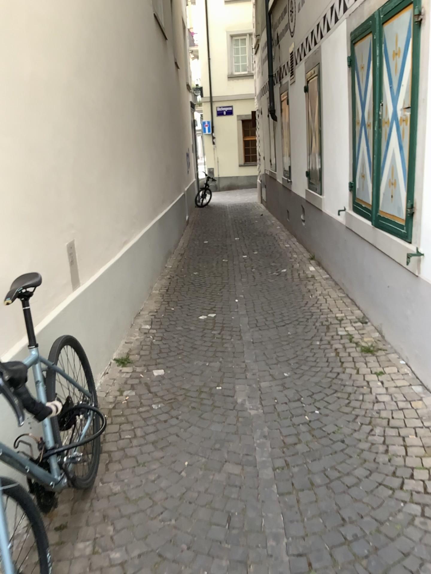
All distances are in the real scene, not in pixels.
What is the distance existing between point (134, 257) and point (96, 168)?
3.82 ft

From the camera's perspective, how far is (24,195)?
232cm

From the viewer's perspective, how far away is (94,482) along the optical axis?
2.24 metres

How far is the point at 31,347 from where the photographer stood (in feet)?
6.66

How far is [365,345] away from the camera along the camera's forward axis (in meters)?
3.61

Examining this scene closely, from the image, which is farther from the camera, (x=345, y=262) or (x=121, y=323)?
(x=345, y=262)

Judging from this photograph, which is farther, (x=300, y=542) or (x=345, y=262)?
(x=345, y=262)

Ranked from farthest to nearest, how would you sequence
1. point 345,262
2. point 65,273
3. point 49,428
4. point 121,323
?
point 345,262, point 121,323, point 65,273, point 49,428

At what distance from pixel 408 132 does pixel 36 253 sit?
2313 millimetres

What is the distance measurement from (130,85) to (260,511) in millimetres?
4232

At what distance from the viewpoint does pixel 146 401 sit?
9.89 feet

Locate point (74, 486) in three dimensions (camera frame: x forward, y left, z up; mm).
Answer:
(1944, 572, -811)

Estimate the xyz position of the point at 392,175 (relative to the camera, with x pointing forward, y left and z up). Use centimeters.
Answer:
(329, -120, 75)

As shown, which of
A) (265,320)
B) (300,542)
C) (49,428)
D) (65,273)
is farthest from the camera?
(265,320)

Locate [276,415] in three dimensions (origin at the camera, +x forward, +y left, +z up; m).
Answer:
(2.83, -0.35, -0.76)

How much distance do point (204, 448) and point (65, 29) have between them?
8.53 ft

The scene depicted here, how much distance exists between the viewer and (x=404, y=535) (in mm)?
1878

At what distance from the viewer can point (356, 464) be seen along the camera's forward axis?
2.32 meters

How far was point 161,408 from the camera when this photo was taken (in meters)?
2.94

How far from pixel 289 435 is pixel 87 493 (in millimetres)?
1082

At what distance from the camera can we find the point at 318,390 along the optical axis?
10.0ft

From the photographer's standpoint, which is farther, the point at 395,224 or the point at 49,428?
the point at 395,224

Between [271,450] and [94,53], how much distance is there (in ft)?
9.97
